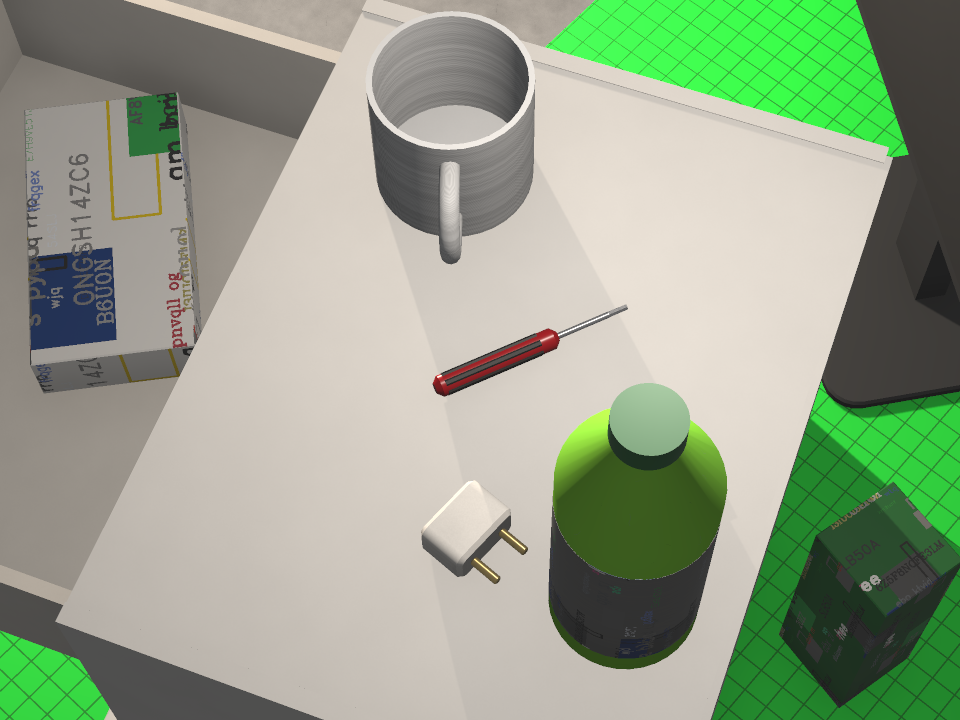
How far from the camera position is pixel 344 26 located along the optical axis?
2754mm

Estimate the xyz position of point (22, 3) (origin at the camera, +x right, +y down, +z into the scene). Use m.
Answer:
(-0.270, -0.211, 1.110)

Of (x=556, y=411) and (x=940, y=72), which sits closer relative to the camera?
(x=556, y=411)

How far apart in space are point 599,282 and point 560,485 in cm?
21.8

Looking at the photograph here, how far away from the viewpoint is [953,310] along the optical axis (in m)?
1.508

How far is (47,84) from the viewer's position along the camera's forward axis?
1.152 meters

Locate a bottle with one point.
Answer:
(633,528)

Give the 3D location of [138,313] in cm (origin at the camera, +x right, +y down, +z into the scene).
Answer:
(-18.8, -2.6, 103.5)

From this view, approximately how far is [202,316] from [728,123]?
0.319 meters

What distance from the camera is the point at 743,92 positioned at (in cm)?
162.2

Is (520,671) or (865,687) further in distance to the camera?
(865,687)

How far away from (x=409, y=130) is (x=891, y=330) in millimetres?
646

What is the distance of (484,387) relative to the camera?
35.87 inches

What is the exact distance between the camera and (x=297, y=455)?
896 millimetres

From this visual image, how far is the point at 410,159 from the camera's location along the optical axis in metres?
0.898

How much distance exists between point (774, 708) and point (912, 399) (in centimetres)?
27.9

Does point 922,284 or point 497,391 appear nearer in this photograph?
point 497,391

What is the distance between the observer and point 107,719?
48.93 inches
